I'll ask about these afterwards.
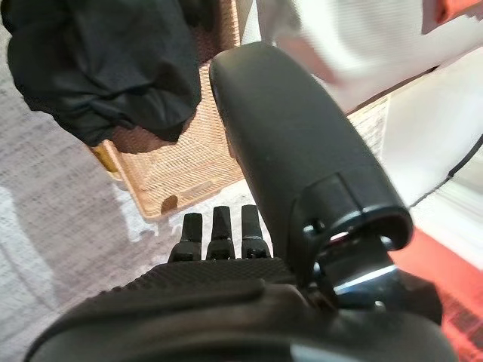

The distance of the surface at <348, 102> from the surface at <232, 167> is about 29 centimeters.
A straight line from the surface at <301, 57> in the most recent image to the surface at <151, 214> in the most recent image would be 42 centimeters long.
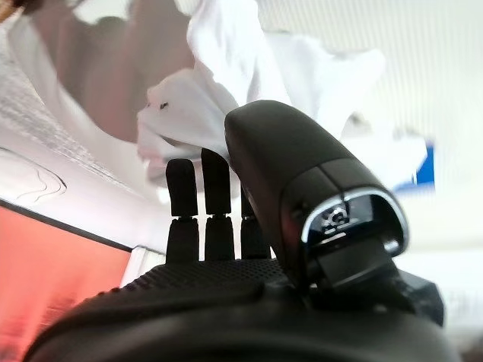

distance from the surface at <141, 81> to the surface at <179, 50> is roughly 6 centimeters
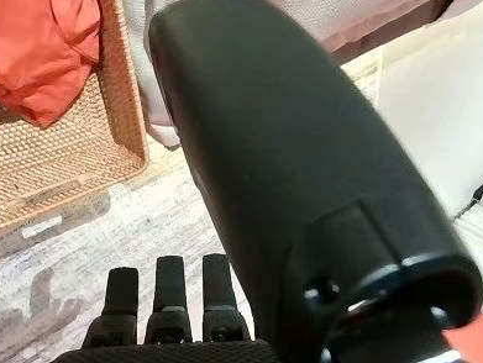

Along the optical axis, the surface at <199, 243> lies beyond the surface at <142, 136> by 57 centimeters.
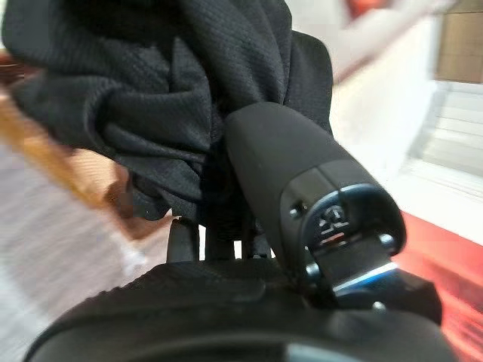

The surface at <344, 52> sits 40 centimeters from the camera.
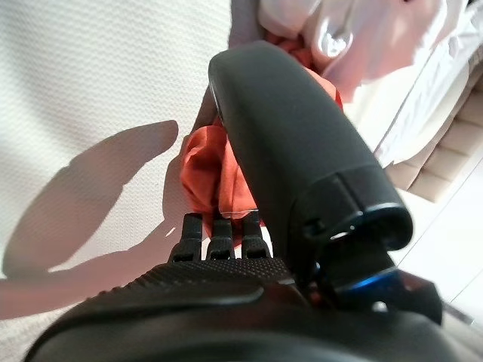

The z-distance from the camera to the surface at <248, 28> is 17 centimeters.
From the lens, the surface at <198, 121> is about 19 centimeters away.
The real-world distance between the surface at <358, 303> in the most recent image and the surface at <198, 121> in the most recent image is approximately 17 centimeters.
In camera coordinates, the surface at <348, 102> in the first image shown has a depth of 42 centimeters.
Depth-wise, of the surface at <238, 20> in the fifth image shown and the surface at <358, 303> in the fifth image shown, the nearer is the surface at <358, 303> in the fifth image shown.
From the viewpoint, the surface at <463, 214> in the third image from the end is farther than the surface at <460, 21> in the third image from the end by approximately 100 centimeters.
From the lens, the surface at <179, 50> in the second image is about 19 centimeters away.
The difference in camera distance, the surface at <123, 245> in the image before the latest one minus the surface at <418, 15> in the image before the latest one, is 31 centimeters.
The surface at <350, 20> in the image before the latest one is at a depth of 36 centimeters.
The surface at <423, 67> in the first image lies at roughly 39 centimeters from the camera.
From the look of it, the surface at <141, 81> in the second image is 22 centimeters from the camera.
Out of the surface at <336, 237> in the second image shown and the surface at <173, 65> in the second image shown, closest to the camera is the surface at <336, 237> in the second image shown.
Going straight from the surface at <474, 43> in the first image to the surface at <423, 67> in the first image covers 10 centimeters.
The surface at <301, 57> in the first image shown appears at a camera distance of 36 centimeters.
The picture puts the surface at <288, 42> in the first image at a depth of 35 centimeters.
